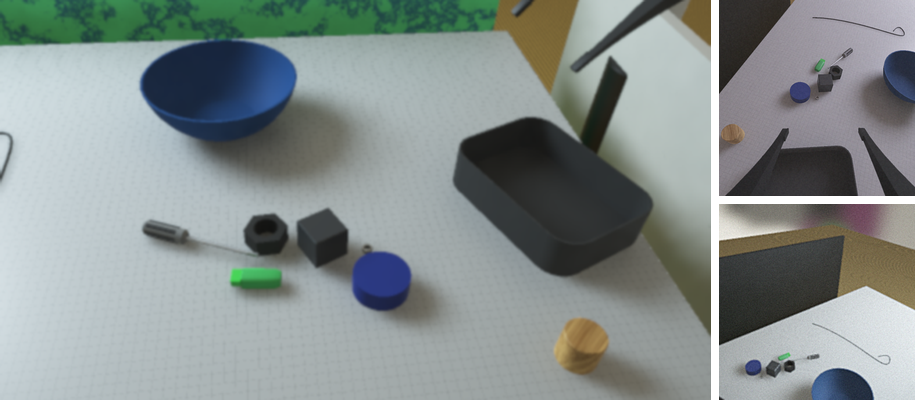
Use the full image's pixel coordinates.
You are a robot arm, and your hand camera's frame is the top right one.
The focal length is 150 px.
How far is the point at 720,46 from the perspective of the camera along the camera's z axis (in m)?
0.668

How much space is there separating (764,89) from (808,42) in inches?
9.07

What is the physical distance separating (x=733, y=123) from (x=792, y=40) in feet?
1.058

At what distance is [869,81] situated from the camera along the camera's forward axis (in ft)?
1.526

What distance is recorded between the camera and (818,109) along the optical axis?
1.328 feet

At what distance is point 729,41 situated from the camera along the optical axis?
0.704 meters

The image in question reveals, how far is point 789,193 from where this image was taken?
30.7 centimetres

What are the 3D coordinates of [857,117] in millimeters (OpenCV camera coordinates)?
(111, 53, 404)

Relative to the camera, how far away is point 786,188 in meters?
0.311

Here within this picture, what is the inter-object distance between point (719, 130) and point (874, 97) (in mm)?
412

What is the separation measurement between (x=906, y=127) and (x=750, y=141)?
40.2 centimetres

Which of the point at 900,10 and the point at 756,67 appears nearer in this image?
the point at 756,67

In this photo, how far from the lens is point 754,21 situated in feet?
2.698

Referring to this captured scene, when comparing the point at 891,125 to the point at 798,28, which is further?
the point at 798,28

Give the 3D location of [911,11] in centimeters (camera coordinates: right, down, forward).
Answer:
(44.4, -40.3, 68.4)

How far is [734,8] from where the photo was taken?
0.669 m

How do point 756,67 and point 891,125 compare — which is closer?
point 891,125
